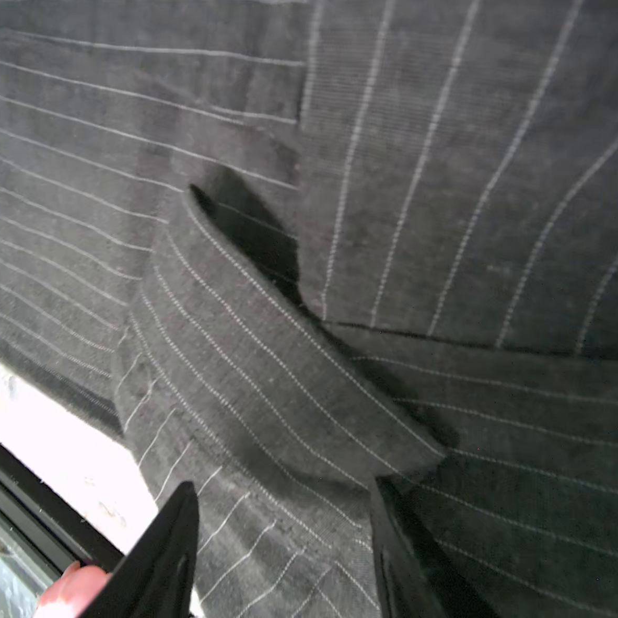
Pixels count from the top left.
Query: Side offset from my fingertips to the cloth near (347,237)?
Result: Right by 16 millimetres
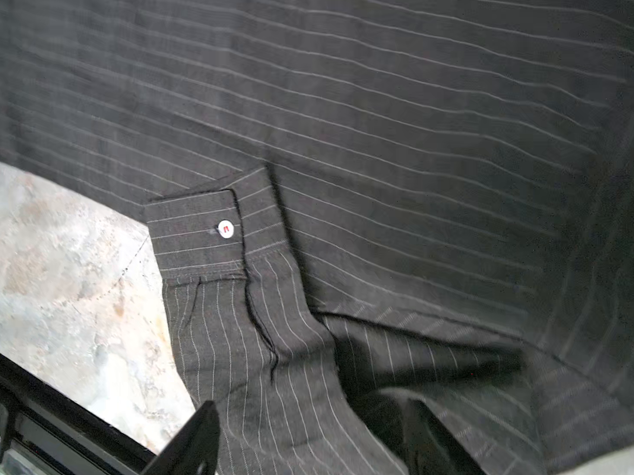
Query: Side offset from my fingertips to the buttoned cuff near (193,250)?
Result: Left by 82 millimetres
